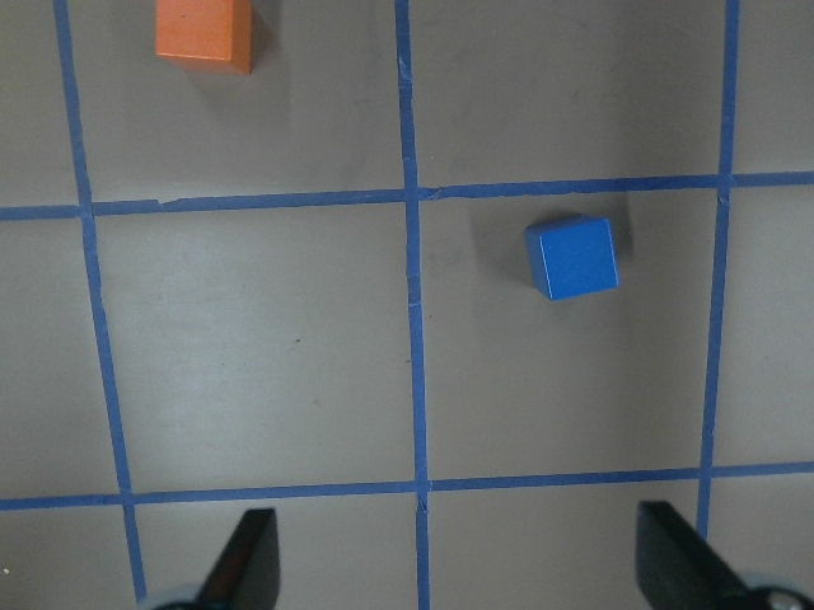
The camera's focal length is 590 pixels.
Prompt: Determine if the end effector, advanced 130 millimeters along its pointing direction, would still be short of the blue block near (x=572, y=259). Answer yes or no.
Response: Yes.

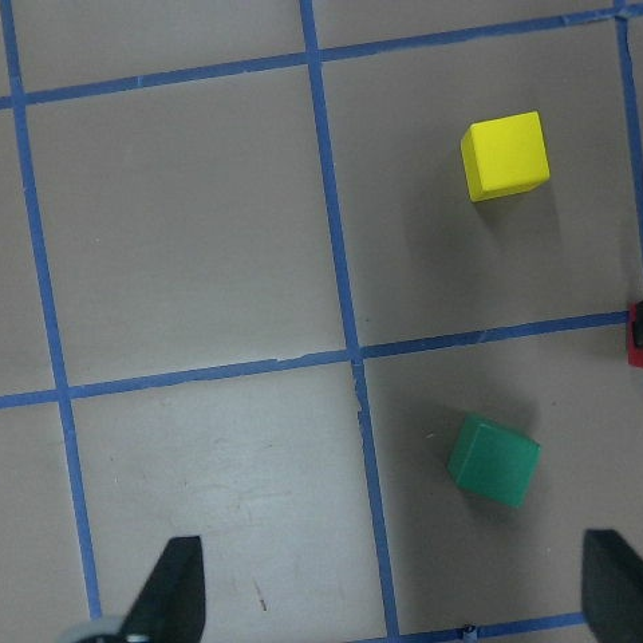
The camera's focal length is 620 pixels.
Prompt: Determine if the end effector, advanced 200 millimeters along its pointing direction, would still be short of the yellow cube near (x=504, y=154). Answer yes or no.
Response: Yes.

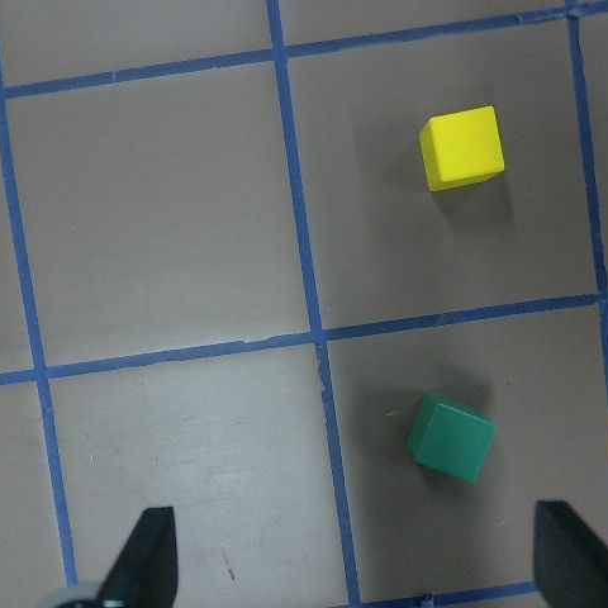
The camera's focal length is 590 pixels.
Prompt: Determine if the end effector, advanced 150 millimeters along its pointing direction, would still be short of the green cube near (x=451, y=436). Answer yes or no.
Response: Yes.

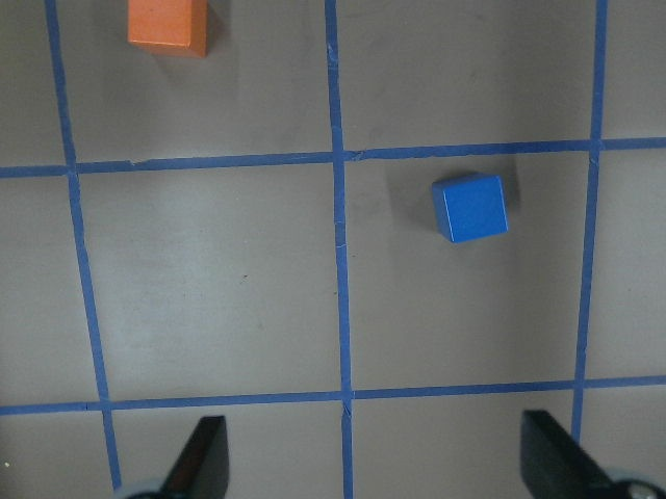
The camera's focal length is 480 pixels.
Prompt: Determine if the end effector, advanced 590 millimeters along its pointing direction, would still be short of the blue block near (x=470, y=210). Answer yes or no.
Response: No.

